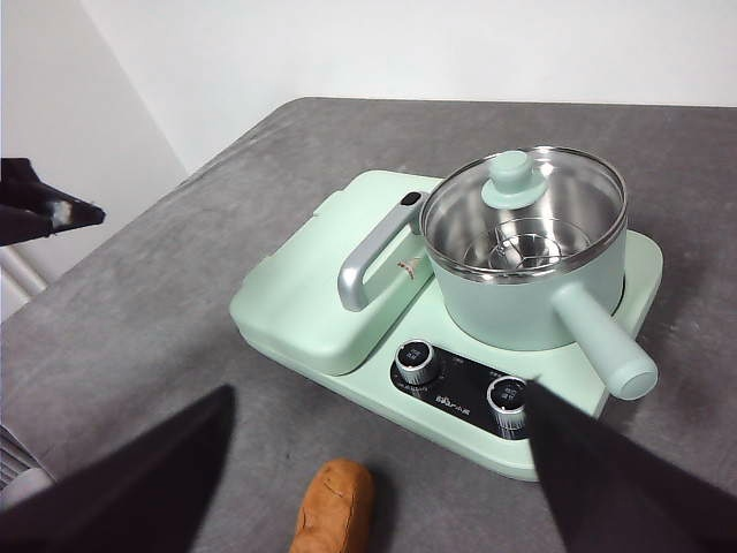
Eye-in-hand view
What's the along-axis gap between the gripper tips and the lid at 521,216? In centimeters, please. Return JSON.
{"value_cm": 29.1}

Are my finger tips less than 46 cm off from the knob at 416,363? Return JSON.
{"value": true}

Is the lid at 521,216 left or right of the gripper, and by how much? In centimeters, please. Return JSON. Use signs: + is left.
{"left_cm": -11.2}

